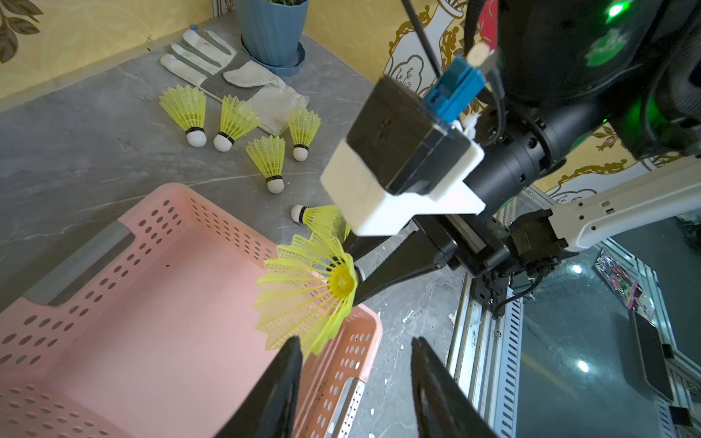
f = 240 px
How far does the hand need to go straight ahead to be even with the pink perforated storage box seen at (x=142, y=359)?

That'd be 10.5 centimetres.

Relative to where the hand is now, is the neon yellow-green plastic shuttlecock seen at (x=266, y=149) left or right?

The answer is left.

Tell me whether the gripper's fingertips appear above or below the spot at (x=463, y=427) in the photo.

The gripper's fingertips appear above the spot at (x=463, y=427) in the photo.

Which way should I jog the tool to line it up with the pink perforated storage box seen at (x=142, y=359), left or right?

Should be left.

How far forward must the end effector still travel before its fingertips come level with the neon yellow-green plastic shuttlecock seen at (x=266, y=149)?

Something like 31.9 centimetres.

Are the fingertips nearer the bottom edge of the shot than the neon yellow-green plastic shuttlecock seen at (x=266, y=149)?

Yes.

